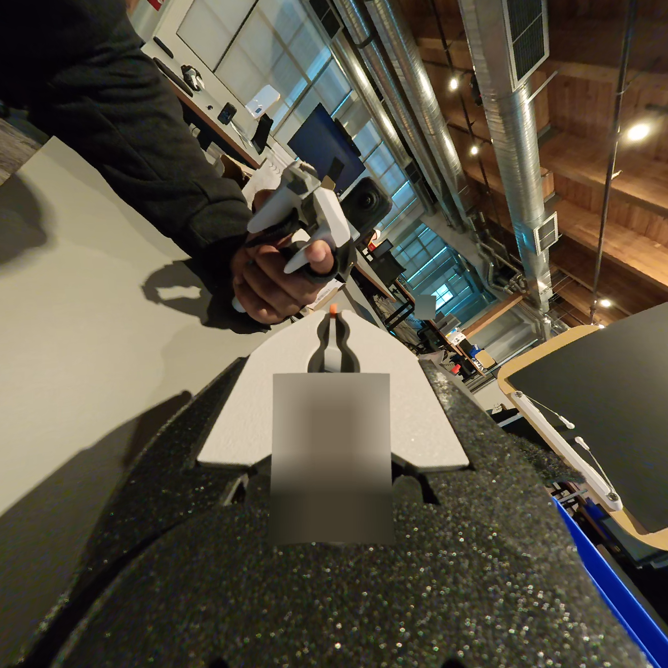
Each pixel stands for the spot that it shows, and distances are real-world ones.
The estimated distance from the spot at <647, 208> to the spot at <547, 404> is 3848 mm.
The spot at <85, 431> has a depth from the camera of 132 mm.
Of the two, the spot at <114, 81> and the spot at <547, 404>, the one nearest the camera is the spot at <114, 81>.
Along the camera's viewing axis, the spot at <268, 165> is 389 mm out.
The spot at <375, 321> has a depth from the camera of 833 mm.
